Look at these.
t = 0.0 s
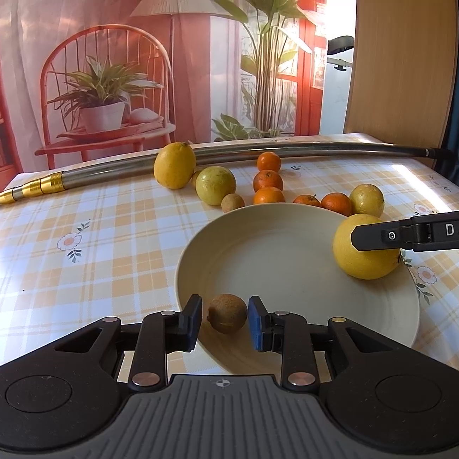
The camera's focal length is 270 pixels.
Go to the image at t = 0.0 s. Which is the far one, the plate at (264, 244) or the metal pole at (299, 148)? The metal pole lies farther out.
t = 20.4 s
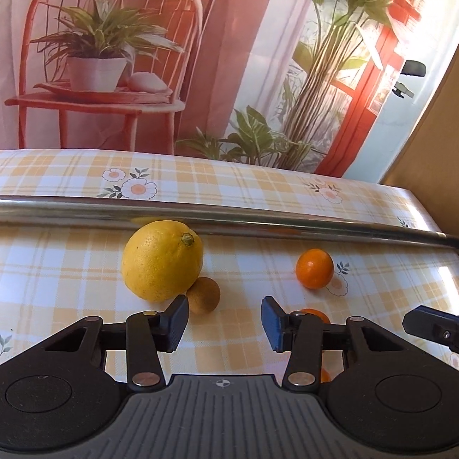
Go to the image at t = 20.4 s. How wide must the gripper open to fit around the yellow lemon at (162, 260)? About 0.051 m, judging by the image.
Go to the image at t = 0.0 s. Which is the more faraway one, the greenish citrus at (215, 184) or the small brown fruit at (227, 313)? The greenish citrus.
